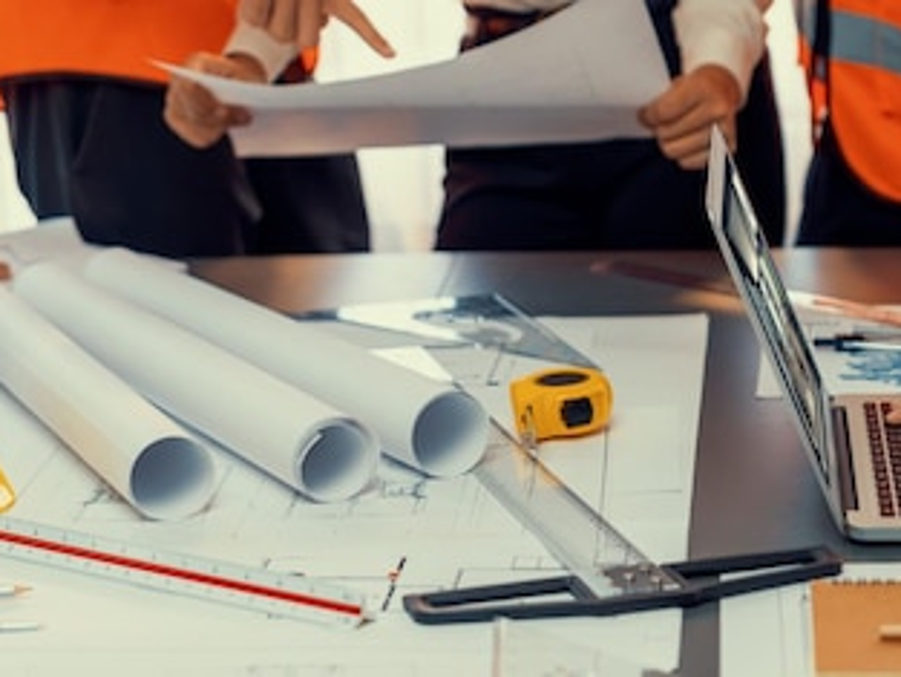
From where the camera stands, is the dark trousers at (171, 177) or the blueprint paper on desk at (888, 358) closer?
blueprint paper on desk

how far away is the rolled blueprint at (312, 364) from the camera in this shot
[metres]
2.41

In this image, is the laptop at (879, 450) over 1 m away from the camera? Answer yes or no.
Yes

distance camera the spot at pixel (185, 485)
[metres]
2.25

